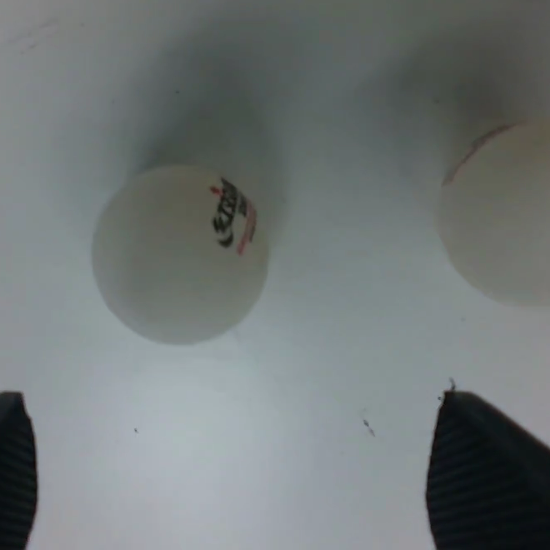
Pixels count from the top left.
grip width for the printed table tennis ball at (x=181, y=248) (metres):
0.038
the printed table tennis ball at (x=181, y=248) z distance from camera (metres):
0.159
